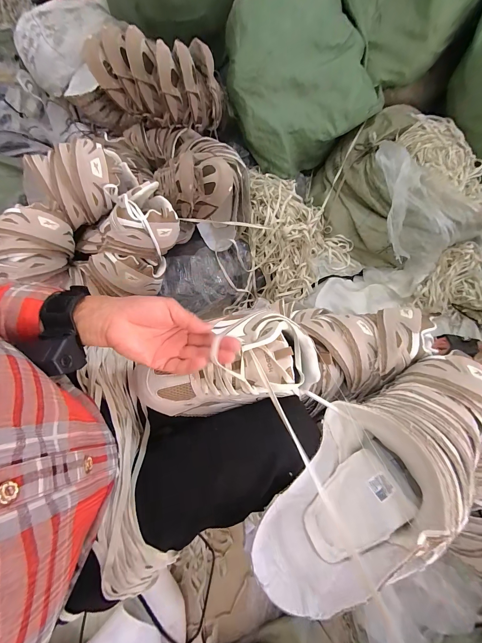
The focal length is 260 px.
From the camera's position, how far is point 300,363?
0.349 m

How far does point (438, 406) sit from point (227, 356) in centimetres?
35.0

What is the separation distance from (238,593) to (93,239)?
2.920 feet

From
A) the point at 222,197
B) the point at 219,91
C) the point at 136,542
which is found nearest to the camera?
the point at 136,542

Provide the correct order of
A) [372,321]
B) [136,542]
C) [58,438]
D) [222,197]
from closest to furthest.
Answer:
[58,438]
[136,542]
[372,321]
[222,197]

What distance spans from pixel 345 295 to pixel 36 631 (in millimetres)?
868

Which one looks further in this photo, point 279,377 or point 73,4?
point 73,4

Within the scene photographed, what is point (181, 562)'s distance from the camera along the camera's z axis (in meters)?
0.623

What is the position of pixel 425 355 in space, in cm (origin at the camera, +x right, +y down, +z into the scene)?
(32.2, 5.7, 46.6)

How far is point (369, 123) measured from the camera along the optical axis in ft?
2.993

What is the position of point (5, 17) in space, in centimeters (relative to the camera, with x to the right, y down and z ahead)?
(-125.6, -161.8, 126.9)

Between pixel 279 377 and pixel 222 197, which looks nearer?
pixel 279 377

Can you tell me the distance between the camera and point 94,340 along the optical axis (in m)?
0.256

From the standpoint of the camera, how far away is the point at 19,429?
0.565ft

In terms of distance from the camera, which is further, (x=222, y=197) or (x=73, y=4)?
(x=73, y=4)

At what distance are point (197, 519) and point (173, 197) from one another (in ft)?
2.142

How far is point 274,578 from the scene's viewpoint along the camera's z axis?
27.4 centimetres

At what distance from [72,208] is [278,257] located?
21.70 inches

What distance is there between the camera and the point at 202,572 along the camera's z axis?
62.1cm

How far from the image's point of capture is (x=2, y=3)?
48.33 inches

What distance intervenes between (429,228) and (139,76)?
3.047 ft

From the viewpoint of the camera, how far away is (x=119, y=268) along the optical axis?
0.556 meters

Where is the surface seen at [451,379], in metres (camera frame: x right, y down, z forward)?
(0.331, 0.090, 0.423)
